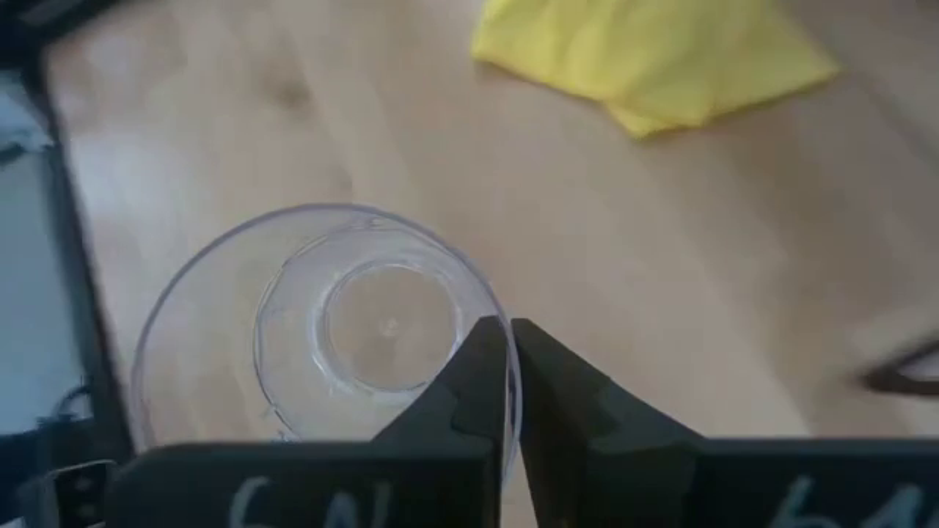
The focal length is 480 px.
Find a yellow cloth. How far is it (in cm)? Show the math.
Position in the image: (680, 60)
Edge pixels: (506, 68), (837, 68)
Apparent span = 837 − 506 = 331 px
Physical span ≈ 21.3 cm
Depth = focal length × physical span ÷ apparent span = 480 × 21.3 ÷ 331 = 30.9 cm
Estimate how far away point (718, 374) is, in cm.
28.6
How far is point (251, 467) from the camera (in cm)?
3.5
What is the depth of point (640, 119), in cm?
31.7
